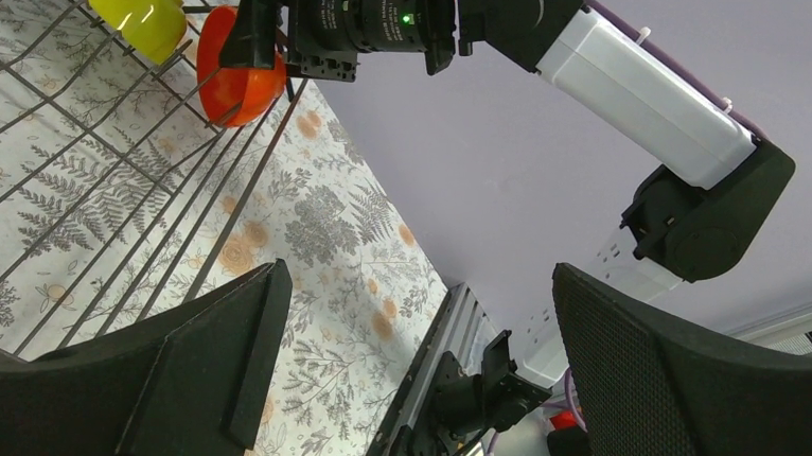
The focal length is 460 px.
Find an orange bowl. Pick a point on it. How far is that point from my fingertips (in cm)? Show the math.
Where the fingertips would meet: at (417, 268), depth ~ 14.9 cm
Orange bowl: at (248, 88), depth ~ 40.6 cm
Ahead = object depth - fingertip depth = 40.6 - 14.9 = 25.7 cm
Right of the fingertips ~ -15.5 cm
Down from the fingertips ~ -12.8 cm
Straight-line distance = sqrt(ahead**2 + right**2 + down**2) = sqrt(25.7**2 + (-15.5)**2 + (-12.8)**2) = 32.6 cm
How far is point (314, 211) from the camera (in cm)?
58.0
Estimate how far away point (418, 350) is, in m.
0.632
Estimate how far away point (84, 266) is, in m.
0.315
